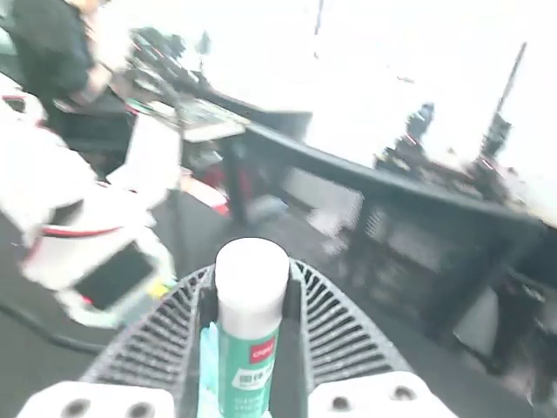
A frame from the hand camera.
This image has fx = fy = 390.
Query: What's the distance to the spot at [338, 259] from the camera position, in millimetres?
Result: I'd say 626 millimetres.
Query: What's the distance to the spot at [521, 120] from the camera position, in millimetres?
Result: I'd say 1291 millimetres.
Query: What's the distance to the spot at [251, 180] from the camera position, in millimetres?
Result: I'd say 622 millimetres.
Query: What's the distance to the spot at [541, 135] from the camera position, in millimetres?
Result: I'd say 1247 millimetres.
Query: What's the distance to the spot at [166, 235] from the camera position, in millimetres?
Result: I'd say 608 millimetres.
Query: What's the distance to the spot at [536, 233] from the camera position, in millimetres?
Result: I'd say 455 millimetres.
